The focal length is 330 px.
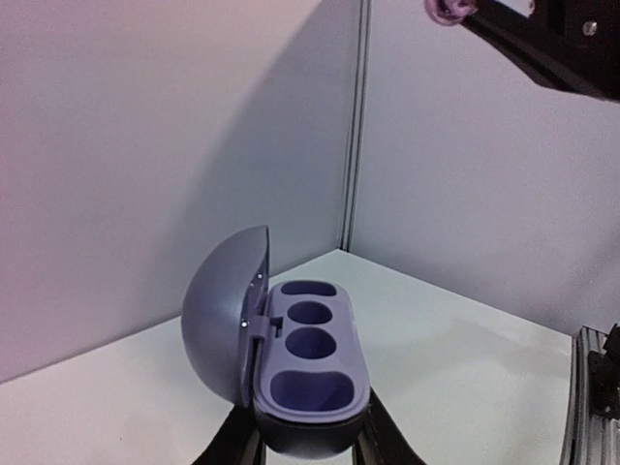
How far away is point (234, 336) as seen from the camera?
0.239ft

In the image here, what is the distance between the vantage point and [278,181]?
73.6 centimetres

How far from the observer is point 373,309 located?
2.249ft

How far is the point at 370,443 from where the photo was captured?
0.066m

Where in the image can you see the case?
(307, 360)

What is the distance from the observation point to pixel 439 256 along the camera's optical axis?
83.5cm

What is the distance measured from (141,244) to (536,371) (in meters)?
0.758

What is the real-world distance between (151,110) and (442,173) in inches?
26.48

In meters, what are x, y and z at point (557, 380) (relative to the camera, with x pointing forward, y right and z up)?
(0.448, 0.469, -0.286)

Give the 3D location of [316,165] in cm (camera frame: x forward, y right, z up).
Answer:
(82.4, 2.3, 15.8)

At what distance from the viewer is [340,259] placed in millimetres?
918

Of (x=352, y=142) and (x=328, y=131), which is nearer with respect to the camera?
(x=328, y=131)

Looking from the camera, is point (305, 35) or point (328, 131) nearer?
point (305, 35)

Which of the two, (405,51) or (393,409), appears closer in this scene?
(393,409)

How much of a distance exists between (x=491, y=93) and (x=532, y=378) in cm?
61.7

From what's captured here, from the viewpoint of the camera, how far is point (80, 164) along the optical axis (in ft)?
1.308

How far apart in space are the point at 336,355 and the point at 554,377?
650 millimetres

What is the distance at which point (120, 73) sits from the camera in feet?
1.322
